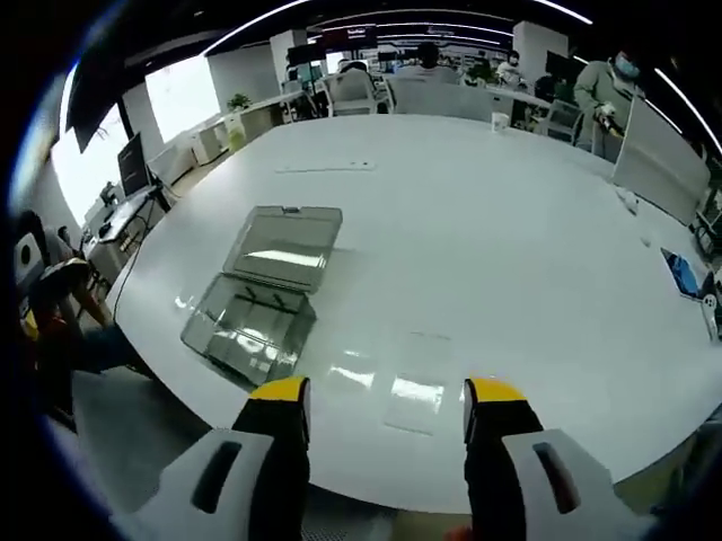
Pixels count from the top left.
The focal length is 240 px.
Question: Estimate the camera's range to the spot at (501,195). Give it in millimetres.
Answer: Its depth is about 429mm.

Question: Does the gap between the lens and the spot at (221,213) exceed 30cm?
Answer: Yes

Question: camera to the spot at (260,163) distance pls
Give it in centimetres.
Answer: Roughly 67.8cm from the viewpoint.

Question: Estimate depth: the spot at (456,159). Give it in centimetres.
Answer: I'd say 54.7cm.

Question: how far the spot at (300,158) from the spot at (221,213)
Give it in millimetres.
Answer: That's roughly 295mm.

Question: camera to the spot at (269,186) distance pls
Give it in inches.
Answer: 21.3in from the camera.

